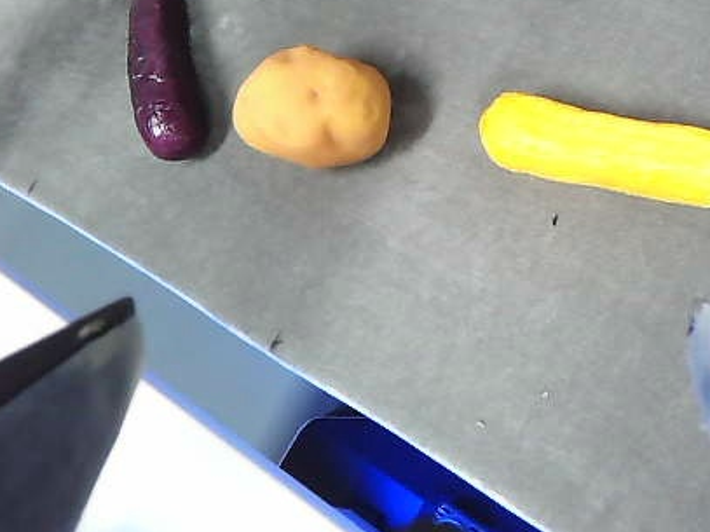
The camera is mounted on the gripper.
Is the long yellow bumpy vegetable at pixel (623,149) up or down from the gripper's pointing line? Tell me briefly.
Move down.
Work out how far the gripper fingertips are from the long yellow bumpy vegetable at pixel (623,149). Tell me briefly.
Roughly 0.244 m.
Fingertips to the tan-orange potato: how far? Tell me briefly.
Close to 0.279 m.
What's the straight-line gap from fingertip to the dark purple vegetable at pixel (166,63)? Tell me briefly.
About 0.382 m from the dark purple vegetable at pixel (166,63).
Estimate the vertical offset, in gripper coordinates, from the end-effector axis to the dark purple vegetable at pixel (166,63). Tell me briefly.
Move the gripper 0.041 m down.
